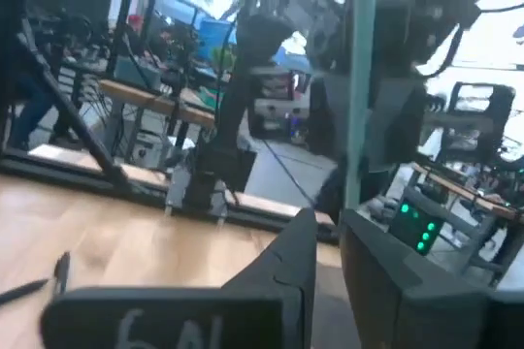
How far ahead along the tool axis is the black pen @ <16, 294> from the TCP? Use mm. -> 176 millimeters.
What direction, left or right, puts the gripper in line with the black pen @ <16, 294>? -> Left.
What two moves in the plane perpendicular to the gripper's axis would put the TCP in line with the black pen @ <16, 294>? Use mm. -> 311 millimeters to the left, 188 millimeters down.
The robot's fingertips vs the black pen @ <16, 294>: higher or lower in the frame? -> Higher.
